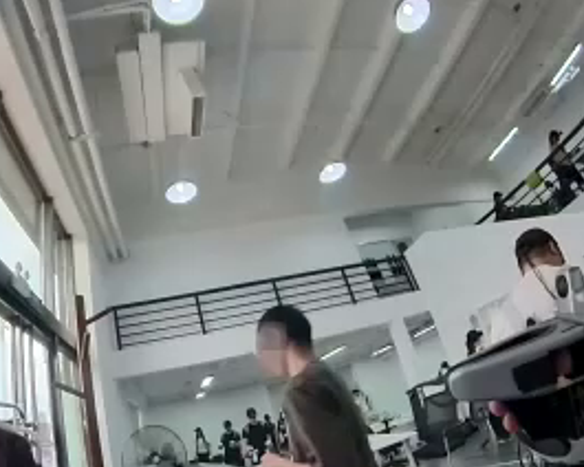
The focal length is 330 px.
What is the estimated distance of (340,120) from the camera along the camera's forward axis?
21.320 feet

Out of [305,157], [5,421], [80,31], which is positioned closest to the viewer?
[5,421]

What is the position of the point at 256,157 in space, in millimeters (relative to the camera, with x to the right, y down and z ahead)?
(-617, -1434, 6414)

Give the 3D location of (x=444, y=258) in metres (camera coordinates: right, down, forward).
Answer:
(2.912, 0.402, 6.612)

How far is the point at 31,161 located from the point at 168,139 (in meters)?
2.24

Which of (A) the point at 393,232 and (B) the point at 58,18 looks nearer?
(B) the point at 58,18

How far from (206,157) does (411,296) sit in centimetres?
465.2

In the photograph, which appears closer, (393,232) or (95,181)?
(95,181)

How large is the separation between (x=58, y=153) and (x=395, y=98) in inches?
224.47

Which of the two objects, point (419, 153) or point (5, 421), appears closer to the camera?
point (5, 421)

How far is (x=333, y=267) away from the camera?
656.9cm

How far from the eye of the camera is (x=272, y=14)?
4.32 metres

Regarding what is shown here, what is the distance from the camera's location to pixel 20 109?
2.60 meters

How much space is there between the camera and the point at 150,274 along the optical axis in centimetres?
542.0

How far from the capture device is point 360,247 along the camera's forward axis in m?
7.09

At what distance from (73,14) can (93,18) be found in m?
0.47

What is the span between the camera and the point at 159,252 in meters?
5.68

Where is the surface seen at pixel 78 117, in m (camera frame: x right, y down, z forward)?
(-2.307, -1.459, 3.288)

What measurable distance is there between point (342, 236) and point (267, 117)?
2.71m

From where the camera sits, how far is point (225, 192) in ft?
22.00

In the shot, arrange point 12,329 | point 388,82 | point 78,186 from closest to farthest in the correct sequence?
point 12,329, point 78,186, point 388,82

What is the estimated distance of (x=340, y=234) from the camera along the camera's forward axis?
7.00m

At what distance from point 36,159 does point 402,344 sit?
21.381 ft
